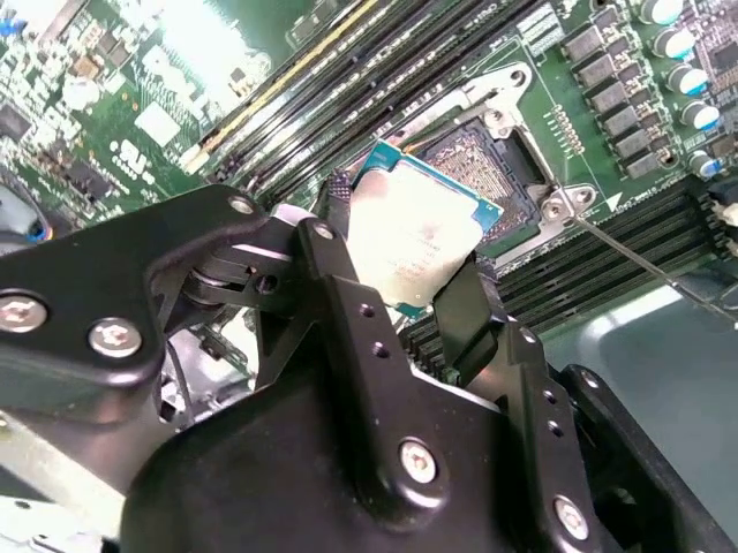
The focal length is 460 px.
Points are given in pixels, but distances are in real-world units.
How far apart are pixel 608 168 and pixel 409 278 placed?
9.1 centimetres

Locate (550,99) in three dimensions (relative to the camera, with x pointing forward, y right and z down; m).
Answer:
(0.161, 0.065, -0.062)

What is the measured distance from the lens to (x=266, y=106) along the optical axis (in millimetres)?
165

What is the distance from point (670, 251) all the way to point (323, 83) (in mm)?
157

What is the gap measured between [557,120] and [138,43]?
0.15 meters

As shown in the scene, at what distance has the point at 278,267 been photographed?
0.339ft

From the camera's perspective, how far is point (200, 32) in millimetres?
154

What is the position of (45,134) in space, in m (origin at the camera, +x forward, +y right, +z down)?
(0.177, -0.126, -0.055)

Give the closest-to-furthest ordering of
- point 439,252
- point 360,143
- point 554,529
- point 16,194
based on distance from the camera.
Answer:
point 554,529, point 439,252, point 360,143, point 16,194

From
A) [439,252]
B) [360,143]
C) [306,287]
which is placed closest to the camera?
[306,287]

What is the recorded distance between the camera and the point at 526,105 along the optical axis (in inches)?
6.41

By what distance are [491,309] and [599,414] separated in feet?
0.12

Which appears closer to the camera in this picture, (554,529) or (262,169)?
(554,529)

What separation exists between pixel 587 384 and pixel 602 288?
0.363 ft

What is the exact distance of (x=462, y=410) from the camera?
0.09 m

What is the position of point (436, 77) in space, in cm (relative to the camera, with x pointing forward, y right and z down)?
(15.7, 2.4, -6.8)

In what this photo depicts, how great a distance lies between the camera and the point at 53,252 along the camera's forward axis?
68mm

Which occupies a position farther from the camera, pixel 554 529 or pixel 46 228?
pixel 46 228

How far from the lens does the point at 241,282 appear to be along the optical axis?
0.10 meters

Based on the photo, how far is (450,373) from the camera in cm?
13.7

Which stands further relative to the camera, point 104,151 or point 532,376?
point 104,151

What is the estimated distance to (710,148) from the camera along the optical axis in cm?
16.7

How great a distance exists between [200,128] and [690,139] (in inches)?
7.21
